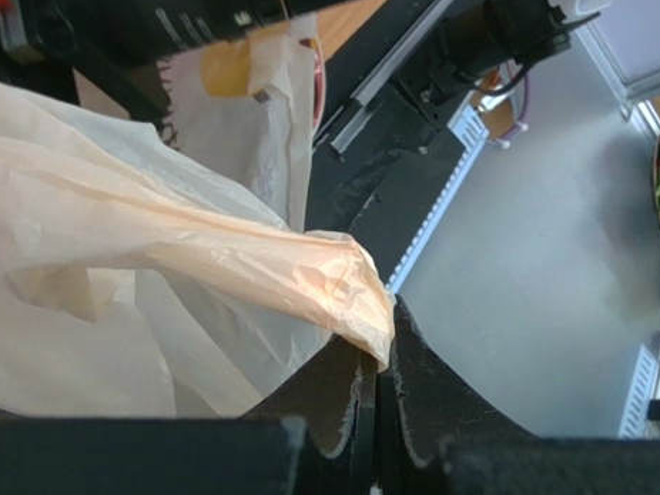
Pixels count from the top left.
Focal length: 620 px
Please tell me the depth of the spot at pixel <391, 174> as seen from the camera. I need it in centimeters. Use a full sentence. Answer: The distance between the camera and the spot at pixel <391, 174> comes out to 52.1cm.
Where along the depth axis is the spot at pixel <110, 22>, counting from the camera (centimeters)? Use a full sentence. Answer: The depth at the spot at pixel <110, 22> is 19.2cm.
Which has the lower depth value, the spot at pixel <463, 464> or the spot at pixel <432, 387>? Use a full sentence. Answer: Measured from the camera, the closer of the spot at pixel <463, 464> and the spot at pixel <432, 387> is the spot at pixel <463, 464>.
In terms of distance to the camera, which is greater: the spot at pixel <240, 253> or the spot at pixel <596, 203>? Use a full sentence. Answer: Looking at the spot at pixel <240, 253> and the spot at pixel <596, 203>, the one further back is the spot at pixel <596, 203>.
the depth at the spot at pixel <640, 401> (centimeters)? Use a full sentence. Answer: Judging by eye, the spot at pixel <640, 401> is 69.8cm from the camera.
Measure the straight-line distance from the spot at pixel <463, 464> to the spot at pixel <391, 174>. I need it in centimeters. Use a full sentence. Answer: In the real scene, the spot at pixel <463, 464> and the spot at pixel <391, 174> are separated by 49.5cm, point to point.
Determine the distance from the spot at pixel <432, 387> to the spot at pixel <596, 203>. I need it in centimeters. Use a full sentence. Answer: Going straight from the spot at pixel <432, 387> to the spot at pixel <596, 203> covers 70.6cm.
